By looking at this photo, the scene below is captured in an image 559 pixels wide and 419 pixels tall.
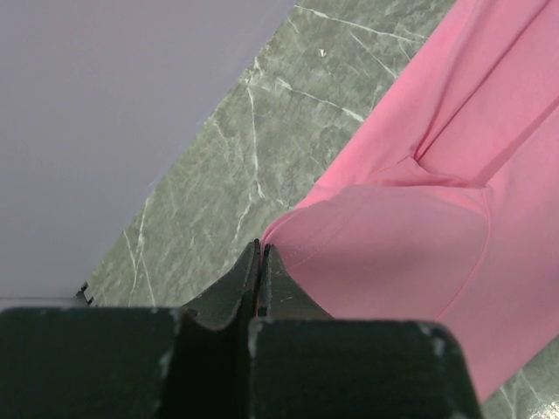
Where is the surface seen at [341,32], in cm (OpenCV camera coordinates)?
(7.7, -22.0, 41.7)

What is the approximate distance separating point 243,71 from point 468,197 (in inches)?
13.44

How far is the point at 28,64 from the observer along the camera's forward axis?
1.078 feet

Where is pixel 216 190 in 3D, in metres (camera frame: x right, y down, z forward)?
(-0.084, -0.029, 0.465)

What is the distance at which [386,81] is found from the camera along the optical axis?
37.7 cm

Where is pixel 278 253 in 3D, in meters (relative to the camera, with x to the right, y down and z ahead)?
(0.000, 0.016, 0.131)

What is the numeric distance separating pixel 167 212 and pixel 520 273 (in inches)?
16.86

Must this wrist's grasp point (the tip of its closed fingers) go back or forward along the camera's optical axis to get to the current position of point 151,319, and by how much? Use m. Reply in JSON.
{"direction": "back", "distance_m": 0.116}

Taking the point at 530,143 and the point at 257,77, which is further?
the point at 257,77

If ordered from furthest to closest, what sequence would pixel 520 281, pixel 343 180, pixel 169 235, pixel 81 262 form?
1. pixel 81 262
2. pixel 169 235
3. pixel 343 180
4. pixel 520 281

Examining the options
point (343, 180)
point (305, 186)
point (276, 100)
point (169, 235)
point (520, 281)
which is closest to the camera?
point (520, 281)

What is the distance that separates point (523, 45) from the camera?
0.315 m

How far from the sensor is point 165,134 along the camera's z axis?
1.578ft

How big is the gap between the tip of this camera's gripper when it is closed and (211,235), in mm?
316

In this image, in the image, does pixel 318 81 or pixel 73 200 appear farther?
pixel 73 200

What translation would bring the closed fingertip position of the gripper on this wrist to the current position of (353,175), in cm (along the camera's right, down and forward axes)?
(8.7, -5.7, 21.9)

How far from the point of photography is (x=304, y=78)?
431 millimetres

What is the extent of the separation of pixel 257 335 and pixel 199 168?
474 mm

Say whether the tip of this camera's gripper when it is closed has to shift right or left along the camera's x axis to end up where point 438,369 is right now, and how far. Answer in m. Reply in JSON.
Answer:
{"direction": "right", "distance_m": 0.020}

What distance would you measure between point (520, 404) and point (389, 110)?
0.288 meters

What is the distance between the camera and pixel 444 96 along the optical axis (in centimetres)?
33.5

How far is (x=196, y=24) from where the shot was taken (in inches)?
15.89

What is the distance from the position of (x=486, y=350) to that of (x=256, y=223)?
10.45 inches

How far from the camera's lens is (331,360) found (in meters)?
0.031

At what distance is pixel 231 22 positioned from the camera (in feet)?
1.404

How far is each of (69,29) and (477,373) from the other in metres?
0.486

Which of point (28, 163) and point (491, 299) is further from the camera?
point (28, 163)
